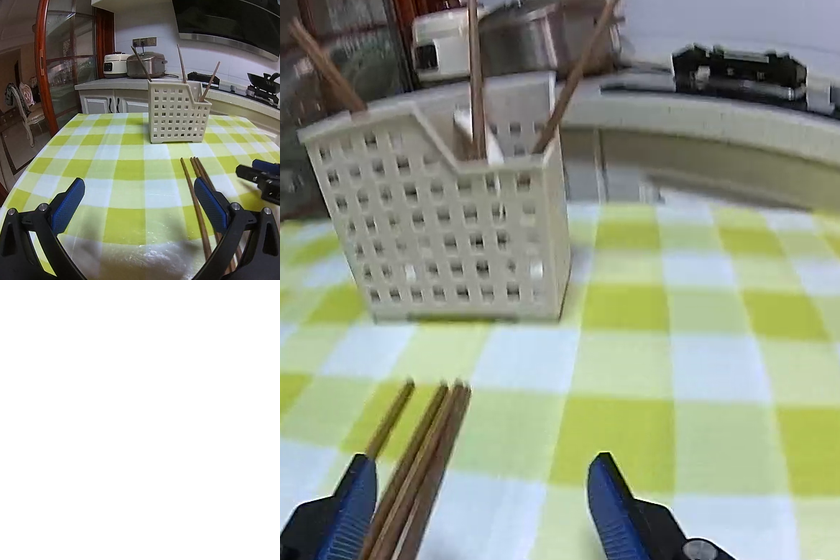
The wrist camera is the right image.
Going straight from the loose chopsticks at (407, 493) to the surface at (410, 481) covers 0.6 centimeters.
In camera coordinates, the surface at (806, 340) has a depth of 25.2 centimeters.
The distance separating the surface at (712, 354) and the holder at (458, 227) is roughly 16.6 centimeters.
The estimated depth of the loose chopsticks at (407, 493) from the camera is 17.4 centimeters.
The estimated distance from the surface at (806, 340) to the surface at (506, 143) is 23.8 centimeters.
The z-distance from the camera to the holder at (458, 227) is 25.5 centimeters.
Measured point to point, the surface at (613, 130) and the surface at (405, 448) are 50.2 centimeters apart.
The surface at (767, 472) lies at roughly 17.5 centimeters from the camera.
